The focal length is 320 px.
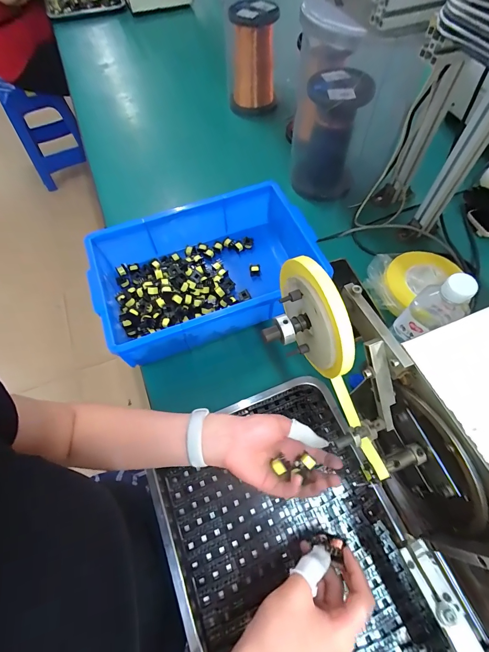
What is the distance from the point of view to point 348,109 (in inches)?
22.01

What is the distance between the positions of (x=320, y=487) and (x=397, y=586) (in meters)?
0.161

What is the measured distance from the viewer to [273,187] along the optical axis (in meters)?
0.604

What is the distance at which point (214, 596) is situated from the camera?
1.256 ft

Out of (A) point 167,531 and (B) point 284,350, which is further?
(B) point 284,350

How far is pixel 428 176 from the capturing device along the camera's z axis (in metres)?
0.660

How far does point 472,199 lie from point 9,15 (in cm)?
200.6

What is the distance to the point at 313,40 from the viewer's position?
565 mm

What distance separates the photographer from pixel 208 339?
558 mm

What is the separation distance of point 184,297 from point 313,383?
25.4 centimetres

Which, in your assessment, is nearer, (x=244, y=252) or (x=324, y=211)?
(x=244, y=252)

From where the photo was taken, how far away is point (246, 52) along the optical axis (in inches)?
27.22

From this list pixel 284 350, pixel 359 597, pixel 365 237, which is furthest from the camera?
pixel 365 237

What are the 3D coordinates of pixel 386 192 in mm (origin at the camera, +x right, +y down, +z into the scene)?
(302, -285, 674)

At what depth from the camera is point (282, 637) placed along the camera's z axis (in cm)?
27.6

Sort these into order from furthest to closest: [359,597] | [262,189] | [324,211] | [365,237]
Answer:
[324,211]
[365,237]
[262,189]
[359,597]

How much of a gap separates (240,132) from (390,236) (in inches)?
26.20

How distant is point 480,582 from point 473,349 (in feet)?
0.763

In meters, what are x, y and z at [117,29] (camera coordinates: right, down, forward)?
(-0.547, -1.274, 1.355)

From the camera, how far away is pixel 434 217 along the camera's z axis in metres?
0.607

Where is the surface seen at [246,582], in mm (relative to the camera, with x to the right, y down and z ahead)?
(3, 317, 391)

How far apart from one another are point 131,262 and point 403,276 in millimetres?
518

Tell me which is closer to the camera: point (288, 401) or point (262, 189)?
point (288, 401)
